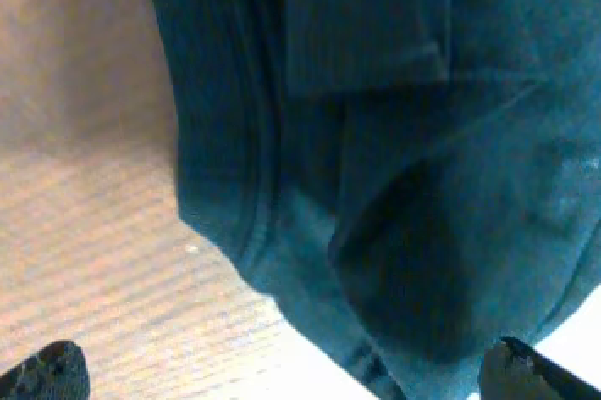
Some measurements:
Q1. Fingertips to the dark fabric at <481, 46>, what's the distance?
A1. I estimate 7.9 centimetres.

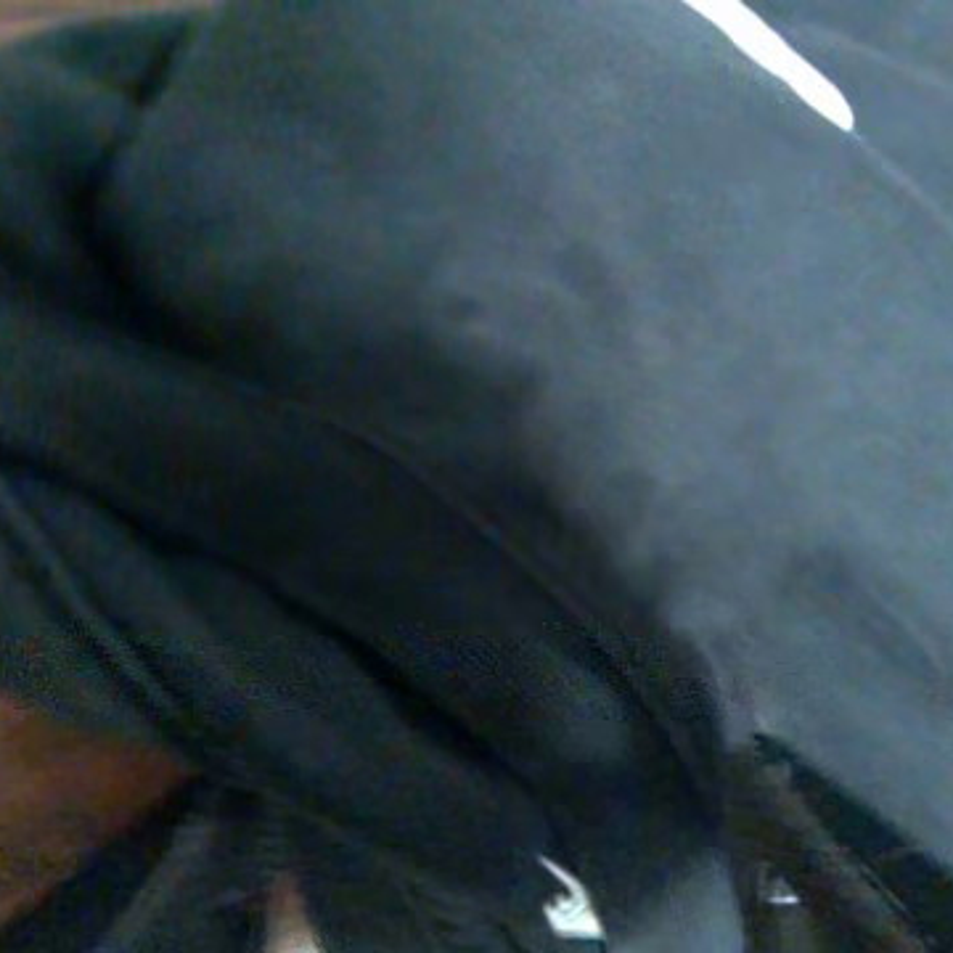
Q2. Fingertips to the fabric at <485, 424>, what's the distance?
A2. I estimate 4.6 centimetres.

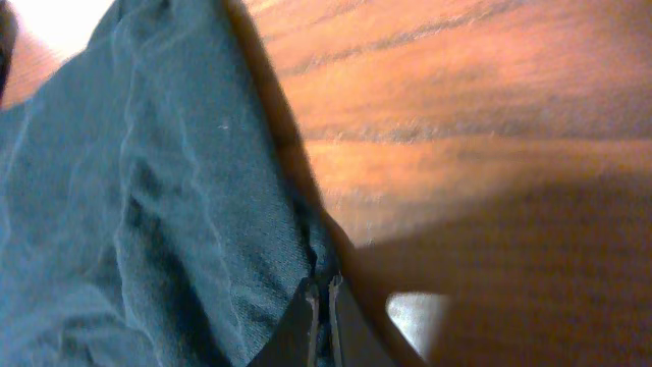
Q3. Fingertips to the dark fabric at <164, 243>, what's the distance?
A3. I estimate 7.9 centimetres.

